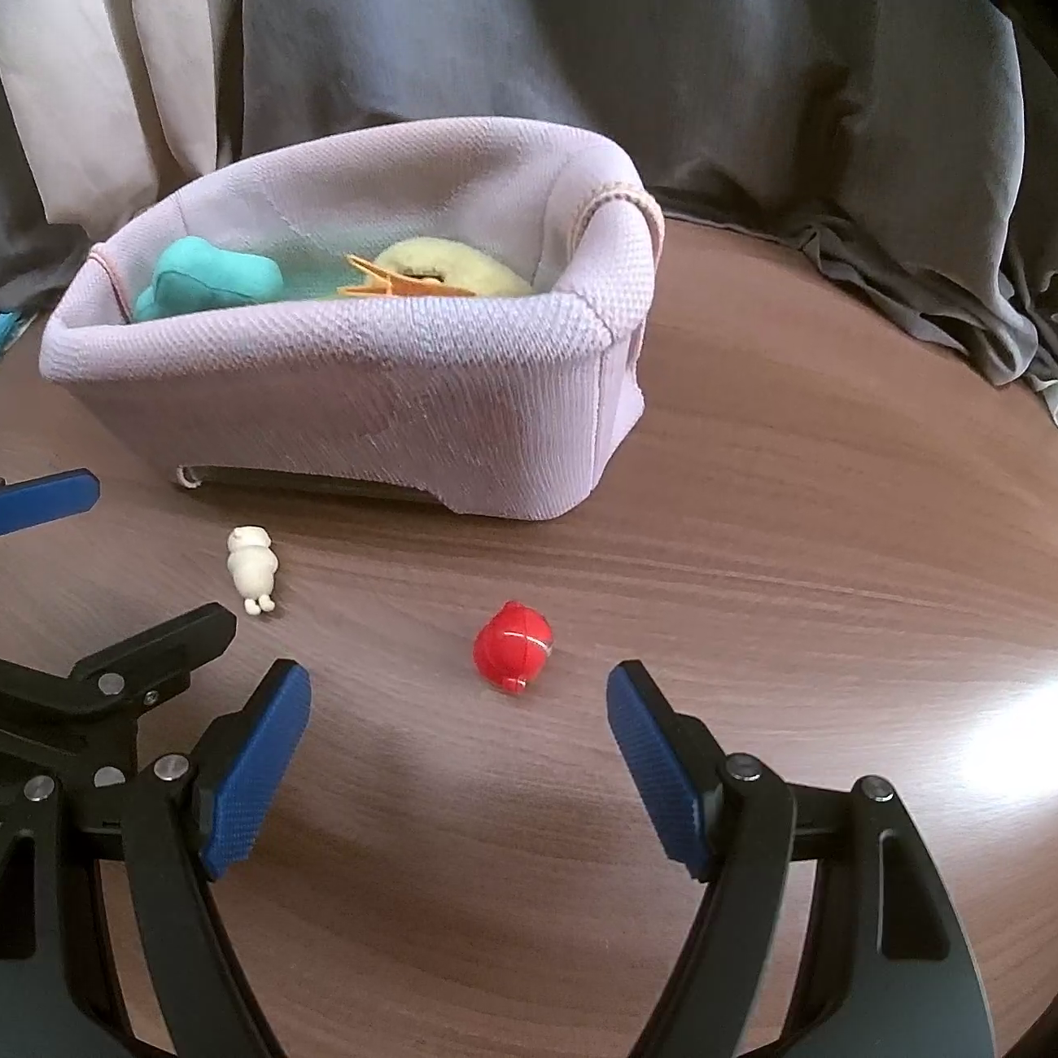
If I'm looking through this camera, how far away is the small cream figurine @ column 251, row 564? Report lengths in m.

0.179

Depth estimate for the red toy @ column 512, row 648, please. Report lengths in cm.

13.6

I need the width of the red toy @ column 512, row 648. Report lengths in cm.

2.1

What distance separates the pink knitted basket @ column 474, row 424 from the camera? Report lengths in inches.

5.3

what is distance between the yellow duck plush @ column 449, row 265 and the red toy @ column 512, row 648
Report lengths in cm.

11.8

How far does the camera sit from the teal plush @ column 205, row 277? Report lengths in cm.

16.4

